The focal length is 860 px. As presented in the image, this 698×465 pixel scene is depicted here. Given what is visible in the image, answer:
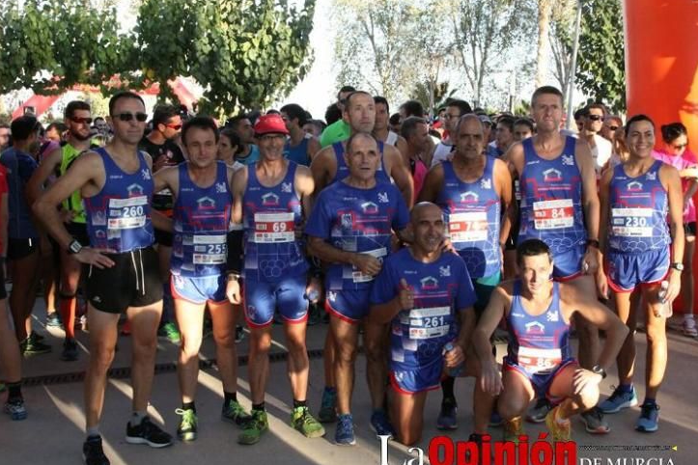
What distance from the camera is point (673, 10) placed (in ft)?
25.4

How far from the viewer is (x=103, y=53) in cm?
2019

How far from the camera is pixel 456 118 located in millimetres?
7986

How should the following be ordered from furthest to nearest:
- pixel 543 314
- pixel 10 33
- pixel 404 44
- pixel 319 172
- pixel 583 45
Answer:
pixel 404 44 > pixel 583 45 > pixel 10 33 > pixel 319 172 > pixel 543 314

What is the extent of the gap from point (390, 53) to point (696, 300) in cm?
4250

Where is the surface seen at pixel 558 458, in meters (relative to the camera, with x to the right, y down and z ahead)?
(1.12, 1.21, 4.60)

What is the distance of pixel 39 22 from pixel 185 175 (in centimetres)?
1588

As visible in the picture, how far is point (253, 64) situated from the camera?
65.7 feet

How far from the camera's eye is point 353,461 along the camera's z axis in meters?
4.75

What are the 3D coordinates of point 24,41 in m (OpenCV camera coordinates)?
(-7.28, -4.31, 19.55)

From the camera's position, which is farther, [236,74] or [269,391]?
[236,74]

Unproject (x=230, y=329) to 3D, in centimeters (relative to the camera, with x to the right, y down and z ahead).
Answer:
(-72, 58, 526)

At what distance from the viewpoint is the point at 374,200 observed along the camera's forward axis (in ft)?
16.3

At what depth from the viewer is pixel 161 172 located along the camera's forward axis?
5.16 metres

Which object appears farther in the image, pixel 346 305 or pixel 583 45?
pixel 583 45

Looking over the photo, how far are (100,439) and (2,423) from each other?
3.77 ft

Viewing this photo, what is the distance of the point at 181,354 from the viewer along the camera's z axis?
5158mm

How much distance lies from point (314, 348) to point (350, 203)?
2.60m

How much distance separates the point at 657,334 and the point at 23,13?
703 inches

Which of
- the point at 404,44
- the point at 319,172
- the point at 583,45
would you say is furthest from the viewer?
the point at 404,44

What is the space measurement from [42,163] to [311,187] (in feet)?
7.74

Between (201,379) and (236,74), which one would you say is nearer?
(201,379)

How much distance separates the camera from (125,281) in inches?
187
